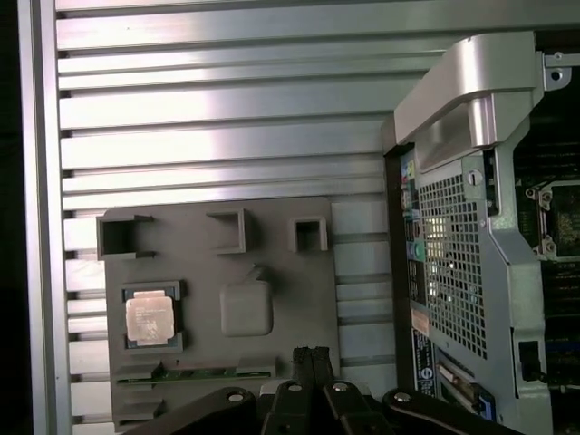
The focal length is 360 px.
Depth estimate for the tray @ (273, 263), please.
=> 13 inches
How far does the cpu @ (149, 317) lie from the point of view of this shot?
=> 13 inches
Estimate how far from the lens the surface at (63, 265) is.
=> 14 inches
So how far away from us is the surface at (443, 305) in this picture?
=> 10 inches
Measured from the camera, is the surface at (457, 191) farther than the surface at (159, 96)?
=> nope
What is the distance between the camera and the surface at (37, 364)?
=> 14 inches
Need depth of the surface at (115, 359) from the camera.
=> 13 inches
